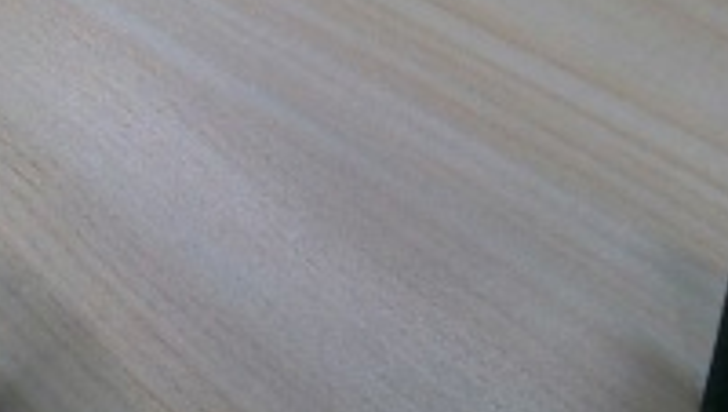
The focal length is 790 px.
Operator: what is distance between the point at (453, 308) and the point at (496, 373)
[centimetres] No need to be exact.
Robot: 1 cm
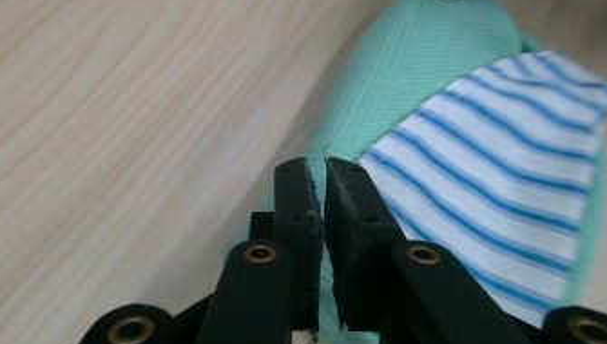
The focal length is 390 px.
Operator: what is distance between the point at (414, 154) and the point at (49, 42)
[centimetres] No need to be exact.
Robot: 18 cm
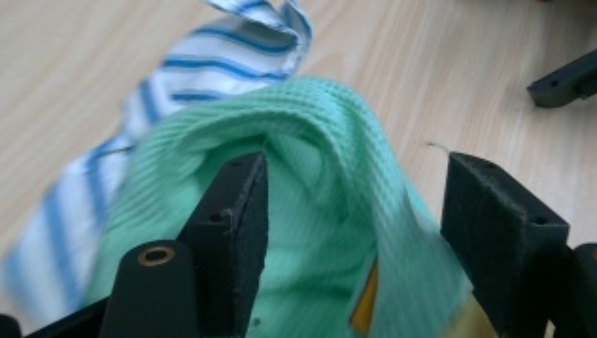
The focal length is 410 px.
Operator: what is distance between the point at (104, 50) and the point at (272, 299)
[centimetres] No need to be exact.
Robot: 15 cm
